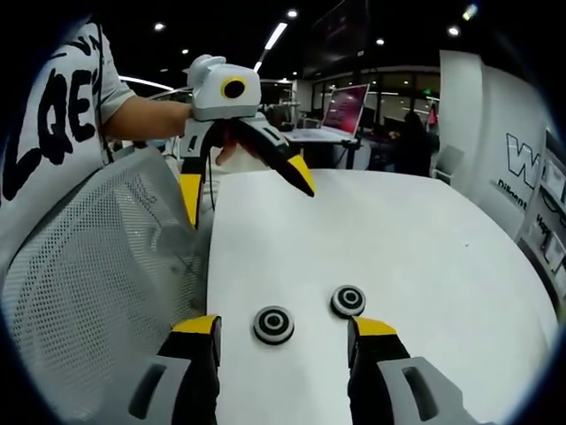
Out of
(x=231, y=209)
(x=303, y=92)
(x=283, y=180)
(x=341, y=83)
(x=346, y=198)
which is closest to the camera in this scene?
(x=231, y=209)

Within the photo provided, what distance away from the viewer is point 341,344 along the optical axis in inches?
6.65

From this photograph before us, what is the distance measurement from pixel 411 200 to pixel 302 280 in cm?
48.5

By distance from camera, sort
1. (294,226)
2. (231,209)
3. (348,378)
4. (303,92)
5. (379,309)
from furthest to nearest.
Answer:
1. (303,92)
2. (231,209)
3. (294,226)
4. (379,309)
5. (348,378)

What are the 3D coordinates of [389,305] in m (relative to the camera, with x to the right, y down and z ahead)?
(0.143, 0.110, 0.209)

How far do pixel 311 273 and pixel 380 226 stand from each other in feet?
0.689

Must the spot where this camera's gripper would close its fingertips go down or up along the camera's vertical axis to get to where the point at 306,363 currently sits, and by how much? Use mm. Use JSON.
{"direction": "down", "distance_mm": 81}

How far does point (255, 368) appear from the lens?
5.71 inches

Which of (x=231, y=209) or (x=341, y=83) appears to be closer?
(x=231, y=209)

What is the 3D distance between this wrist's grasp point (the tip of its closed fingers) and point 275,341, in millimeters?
67

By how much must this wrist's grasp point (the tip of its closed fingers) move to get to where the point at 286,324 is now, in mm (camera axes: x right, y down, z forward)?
(-3, 42, 50)

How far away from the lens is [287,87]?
403.3cm

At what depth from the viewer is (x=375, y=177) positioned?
0.639 metres

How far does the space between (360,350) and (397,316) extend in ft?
0.613

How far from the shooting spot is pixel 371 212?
0.408 meters

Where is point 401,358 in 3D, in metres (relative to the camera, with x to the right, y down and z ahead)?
(0.046, 0.054, 0.049)

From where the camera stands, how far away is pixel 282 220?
0.362m

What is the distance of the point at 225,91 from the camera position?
15.3 centimetres

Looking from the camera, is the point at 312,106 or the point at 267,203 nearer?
the point at 267,203

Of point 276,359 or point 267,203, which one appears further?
point 267,203

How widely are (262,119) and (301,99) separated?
17.254ft

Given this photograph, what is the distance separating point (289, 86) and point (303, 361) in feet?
17.959

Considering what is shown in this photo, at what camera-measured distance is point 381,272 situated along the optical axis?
260 mm

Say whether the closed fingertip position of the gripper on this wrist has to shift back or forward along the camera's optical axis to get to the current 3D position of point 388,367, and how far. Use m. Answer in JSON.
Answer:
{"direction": "back", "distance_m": 0.081}

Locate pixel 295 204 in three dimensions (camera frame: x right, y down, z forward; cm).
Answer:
(2.4, -4.6, 41.7)

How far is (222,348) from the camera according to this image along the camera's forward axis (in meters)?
0.159

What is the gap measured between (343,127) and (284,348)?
0.756 meters
